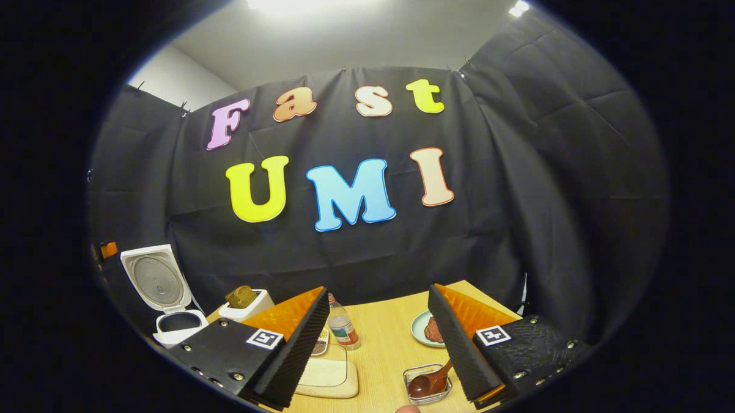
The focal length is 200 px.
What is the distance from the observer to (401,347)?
0.396 metres

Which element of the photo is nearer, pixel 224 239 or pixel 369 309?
pixel 369 309

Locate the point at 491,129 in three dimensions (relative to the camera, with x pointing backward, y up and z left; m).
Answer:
(-0.774, 0.446, -0.624)

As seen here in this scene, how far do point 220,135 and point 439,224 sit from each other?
4.434 ft

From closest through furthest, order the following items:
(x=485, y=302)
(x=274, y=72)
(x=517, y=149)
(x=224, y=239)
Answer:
(x=485, y=302), (x=517, y=149), (x=224, y=239), (x=274, y=72)

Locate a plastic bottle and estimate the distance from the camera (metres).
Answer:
(342,326), 0.412 metres

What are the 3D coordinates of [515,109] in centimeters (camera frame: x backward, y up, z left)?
(-57.7, 50.2, -65.5)

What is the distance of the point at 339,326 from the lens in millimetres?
409

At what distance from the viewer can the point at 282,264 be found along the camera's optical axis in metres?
0.840

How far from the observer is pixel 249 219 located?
0.823 m

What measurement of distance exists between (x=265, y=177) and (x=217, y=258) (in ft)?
1.852

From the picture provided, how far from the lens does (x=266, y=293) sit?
57.0 centimetres

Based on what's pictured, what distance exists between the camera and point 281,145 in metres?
0.868

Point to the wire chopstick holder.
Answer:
[412,373]

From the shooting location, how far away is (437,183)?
34.68 inches

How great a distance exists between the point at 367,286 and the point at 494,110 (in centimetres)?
118.9

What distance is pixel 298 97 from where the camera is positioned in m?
0.884

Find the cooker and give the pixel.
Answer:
[168,300]

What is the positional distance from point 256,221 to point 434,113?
1.111m

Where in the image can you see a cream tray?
(329, 373)

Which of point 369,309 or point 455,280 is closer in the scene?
point 369,309

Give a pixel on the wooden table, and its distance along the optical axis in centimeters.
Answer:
(382, 325), 53.4 centimeters
